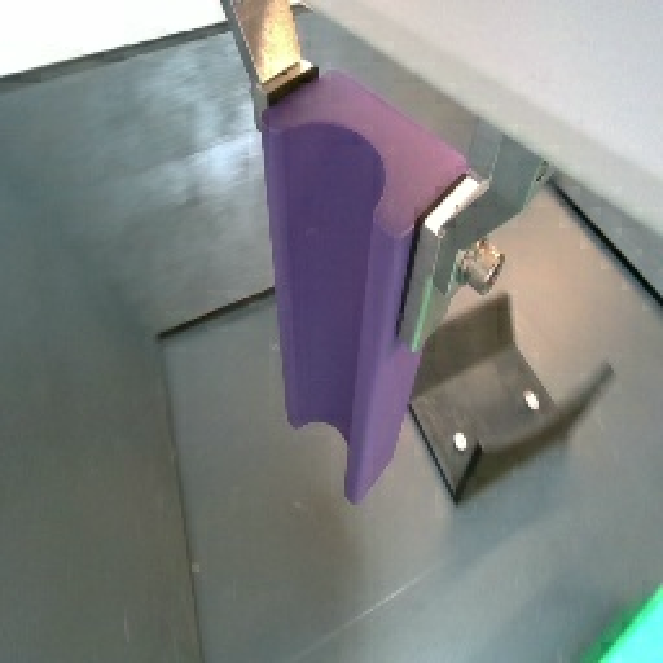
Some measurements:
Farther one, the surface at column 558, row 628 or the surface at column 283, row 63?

the surface at column 558, row 628

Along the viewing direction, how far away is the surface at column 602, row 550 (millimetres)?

308 mm

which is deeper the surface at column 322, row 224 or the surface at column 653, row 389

the surface at column 653, row 389

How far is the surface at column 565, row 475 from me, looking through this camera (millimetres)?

337 mm

